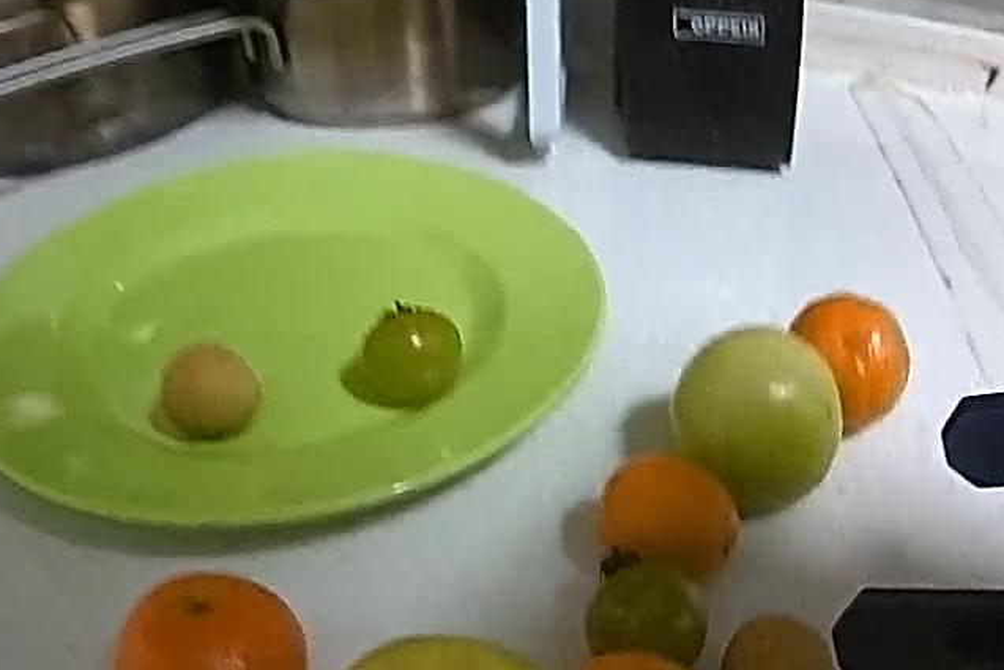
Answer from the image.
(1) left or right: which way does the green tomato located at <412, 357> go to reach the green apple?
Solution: right
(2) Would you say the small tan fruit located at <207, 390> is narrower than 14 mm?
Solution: no
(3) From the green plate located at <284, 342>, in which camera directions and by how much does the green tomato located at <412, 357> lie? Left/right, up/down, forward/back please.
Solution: 41 mm right / 10 mm down / 46 mm back
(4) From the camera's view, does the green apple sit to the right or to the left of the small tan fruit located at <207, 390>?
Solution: right
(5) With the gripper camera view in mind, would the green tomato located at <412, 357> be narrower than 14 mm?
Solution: no
